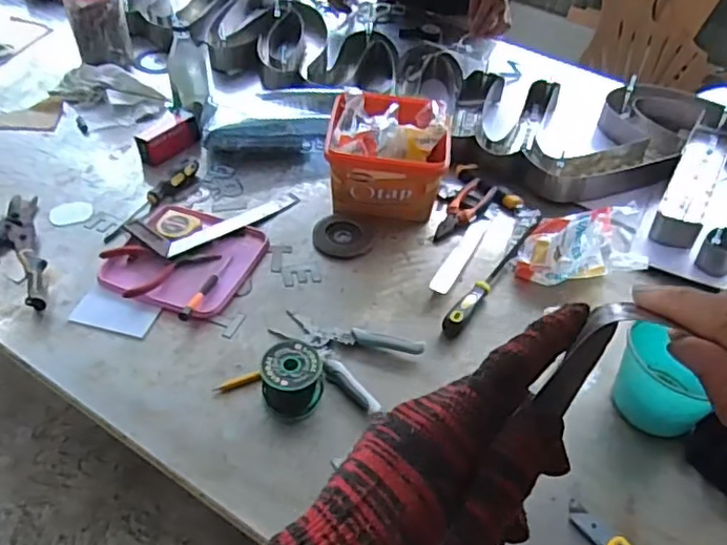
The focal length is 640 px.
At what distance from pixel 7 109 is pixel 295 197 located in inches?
23.56

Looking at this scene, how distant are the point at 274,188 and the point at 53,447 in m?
0.909

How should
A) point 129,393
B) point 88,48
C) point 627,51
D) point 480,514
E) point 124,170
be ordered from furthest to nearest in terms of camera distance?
1. point 627,51
2. point 88,48
3. point 124,170
4. point 129,393
5. point 480,514

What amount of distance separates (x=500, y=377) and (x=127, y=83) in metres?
1.178

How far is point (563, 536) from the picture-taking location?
26.60 inches

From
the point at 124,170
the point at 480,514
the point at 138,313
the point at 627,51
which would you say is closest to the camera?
the point at 480,514

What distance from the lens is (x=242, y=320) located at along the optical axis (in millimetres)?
873

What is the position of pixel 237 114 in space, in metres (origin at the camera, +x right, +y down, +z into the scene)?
(-0.220, -0.278, 1.139)

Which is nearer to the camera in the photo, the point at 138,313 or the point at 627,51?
the point at 138,313

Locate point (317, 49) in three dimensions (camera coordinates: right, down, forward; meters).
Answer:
(-0.096, -0.475, 1.370)

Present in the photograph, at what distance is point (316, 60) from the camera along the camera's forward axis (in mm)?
1344

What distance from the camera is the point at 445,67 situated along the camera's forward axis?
1.306m

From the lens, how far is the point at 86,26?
1.252m

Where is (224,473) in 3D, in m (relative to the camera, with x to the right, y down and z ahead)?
(-0.154, 0.223, 0.714)

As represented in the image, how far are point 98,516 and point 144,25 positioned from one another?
1070mm

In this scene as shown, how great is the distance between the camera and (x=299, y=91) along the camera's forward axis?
3.962 ft

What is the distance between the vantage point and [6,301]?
0.880m

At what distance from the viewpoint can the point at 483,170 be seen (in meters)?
1.120

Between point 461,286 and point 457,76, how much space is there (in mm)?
551

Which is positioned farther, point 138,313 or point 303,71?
point 303,71

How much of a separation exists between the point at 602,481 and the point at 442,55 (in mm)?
925

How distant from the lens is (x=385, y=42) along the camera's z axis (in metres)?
1.381

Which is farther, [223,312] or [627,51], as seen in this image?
[627,51]
